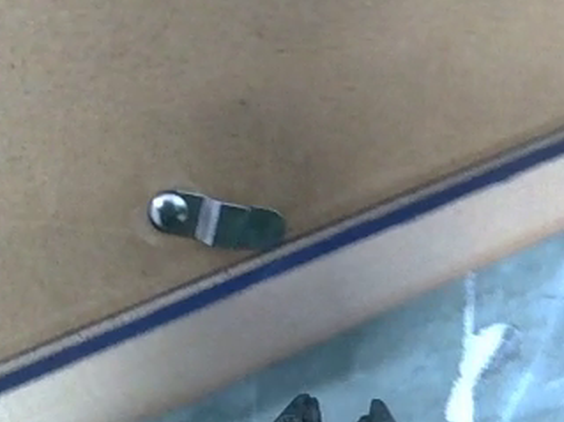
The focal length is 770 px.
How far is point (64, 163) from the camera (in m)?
0.114
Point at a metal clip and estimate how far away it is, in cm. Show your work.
Pixel: (218, 221)
Opposite edges: (150, 208), (283, 237)
Size in the image = √((283 - 150)² + (237 - 208)²) = 136 px
Actual size ≈ 2.3 cm
Distance from the camera = focal length · actual size / size in the image = 770 · 2.3 / 136 = 13.0 cm
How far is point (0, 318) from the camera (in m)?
0.120
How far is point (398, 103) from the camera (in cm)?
13.3
